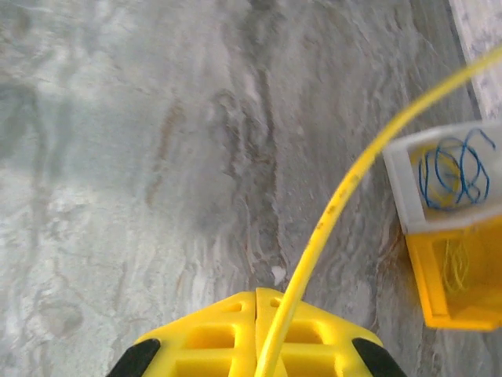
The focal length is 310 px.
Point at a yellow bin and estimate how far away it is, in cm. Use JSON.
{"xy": [453, 245], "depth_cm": 43.7}
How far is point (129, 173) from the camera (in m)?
0.317
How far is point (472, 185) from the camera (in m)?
0.443
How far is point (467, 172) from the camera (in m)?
0.448
